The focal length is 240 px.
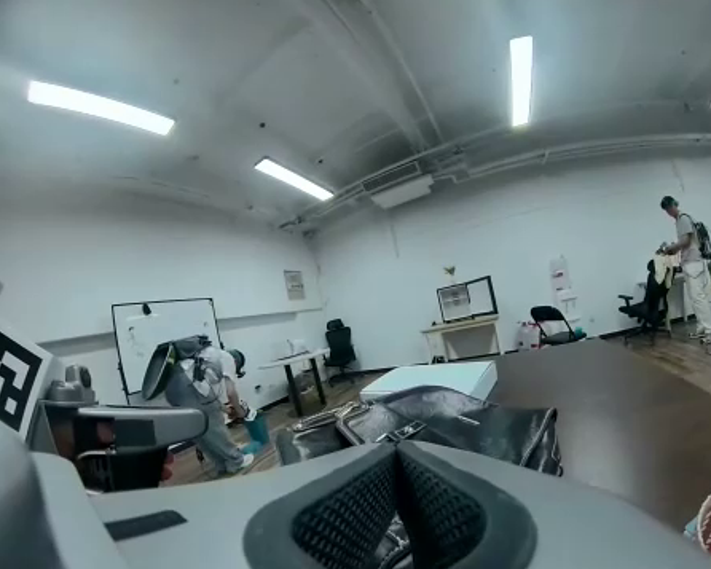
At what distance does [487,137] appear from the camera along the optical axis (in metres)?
3.01

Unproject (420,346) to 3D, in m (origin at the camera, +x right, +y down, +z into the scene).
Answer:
(1.099, 1.065, 3.936)

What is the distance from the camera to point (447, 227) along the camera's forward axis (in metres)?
3.76

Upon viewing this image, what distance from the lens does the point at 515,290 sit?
3103mm

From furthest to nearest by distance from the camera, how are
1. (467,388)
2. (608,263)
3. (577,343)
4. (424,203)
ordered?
(424,203)
(608,263)
(577,343)
(467,388)

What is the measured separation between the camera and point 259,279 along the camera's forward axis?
3.94 meters

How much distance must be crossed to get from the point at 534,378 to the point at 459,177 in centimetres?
358.2

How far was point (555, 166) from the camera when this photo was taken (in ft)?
9.25

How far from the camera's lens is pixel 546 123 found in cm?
272.1

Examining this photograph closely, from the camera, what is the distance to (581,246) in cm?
258.7

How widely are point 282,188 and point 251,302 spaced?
1.84 meters

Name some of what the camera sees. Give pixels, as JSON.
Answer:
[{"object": "bag", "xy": [451, 434]}]

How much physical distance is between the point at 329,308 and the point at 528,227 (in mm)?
3946

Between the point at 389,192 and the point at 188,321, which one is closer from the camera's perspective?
the point at 188,321

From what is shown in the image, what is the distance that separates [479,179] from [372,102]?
79.86 inches

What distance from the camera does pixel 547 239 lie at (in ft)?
9.43

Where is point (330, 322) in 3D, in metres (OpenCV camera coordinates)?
(-0.509, 0.763, 4.866)

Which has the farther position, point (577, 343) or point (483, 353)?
point (483, 353)
